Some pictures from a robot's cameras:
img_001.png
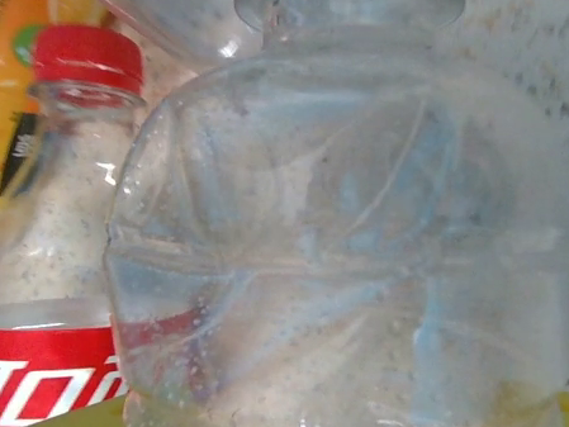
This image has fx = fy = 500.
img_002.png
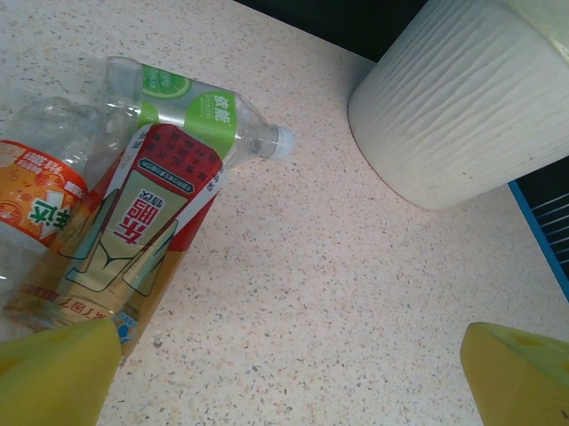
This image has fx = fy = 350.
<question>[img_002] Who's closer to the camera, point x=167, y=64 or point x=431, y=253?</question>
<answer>Point x=167, y=64.</answer>
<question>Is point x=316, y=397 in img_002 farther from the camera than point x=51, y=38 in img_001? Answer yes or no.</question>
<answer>Yes.</answer>
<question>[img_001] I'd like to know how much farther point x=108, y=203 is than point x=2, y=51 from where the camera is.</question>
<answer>3.6 cm.</answer>
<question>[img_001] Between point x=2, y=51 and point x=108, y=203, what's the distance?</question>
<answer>6.1 cm.</answer>
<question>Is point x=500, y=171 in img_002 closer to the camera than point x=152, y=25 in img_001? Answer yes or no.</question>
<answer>No.</answer>
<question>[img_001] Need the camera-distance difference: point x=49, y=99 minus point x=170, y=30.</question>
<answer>2.8 cm.</answer>
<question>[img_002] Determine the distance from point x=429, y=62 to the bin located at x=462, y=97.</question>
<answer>5.2 cm.</answer>
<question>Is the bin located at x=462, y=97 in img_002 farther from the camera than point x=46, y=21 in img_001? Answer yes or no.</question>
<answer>Yes.</answer>
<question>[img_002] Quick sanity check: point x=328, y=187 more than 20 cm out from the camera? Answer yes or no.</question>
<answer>Yes.</answer>
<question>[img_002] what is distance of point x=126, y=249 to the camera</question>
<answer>17.7 cm.</answer>
